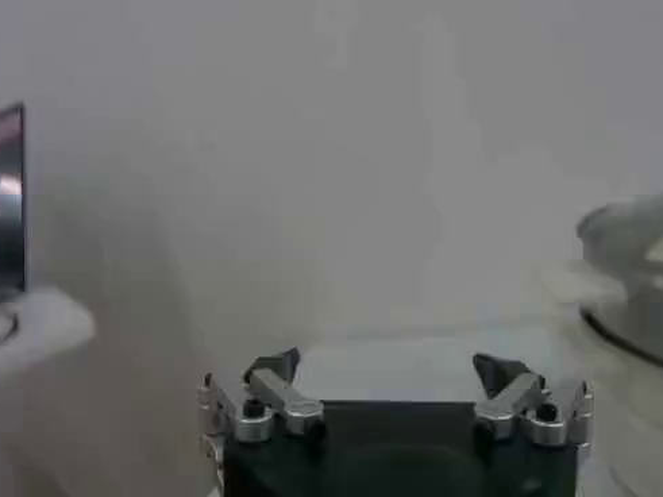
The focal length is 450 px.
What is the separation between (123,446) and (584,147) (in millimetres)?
1113

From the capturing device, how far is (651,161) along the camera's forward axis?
1.926 feet

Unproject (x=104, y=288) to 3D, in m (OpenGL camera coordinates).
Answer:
(-0.457, -0.081, -0.937)

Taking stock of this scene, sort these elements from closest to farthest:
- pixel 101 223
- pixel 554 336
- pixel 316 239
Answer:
pixel 554 336, pixel 316 239, pixel 101 223

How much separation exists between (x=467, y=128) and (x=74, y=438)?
1.077 meters

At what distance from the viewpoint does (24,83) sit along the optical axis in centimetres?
84.9

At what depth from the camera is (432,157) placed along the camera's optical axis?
0.679 m

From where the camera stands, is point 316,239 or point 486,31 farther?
point 316,239

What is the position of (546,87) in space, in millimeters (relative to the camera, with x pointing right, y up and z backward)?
(302, 227, -602)

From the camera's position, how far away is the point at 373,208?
73.1 cm

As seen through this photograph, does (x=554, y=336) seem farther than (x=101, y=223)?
No

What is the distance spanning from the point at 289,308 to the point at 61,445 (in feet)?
2.215

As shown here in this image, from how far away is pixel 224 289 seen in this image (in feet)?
2.817

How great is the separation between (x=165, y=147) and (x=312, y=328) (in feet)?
1.353

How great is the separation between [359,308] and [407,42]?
438mm

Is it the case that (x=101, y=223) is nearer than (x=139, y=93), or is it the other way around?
(x=139, y=93)

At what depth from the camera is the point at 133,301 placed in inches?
36.55

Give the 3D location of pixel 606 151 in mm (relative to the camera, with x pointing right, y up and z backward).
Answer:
(392, 137, -602)

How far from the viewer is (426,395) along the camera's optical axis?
54.6 centimetres

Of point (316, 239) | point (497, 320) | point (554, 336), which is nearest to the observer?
point (554, 336)

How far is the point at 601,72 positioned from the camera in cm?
57.4

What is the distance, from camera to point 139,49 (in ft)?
2.527

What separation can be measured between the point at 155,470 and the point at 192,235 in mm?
590
